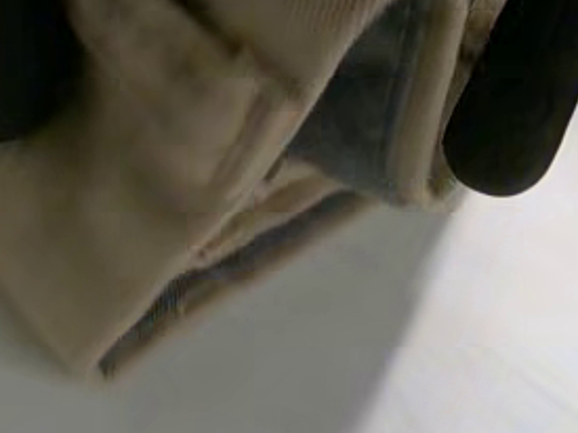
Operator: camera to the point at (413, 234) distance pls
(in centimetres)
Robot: I'd estimate 18.8 cm.
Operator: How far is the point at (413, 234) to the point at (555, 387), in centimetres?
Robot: Roughly 4.3 cm.
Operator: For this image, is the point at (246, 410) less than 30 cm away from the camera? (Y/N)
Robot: Y
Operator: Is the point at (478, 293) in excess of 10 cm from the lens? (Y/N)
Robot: Y
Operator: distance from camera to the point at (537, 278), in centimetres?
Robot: About 20.0 cm from the camera.
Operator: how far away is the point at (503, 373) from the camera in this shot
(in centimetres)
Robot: The depth is 16.9 cm.
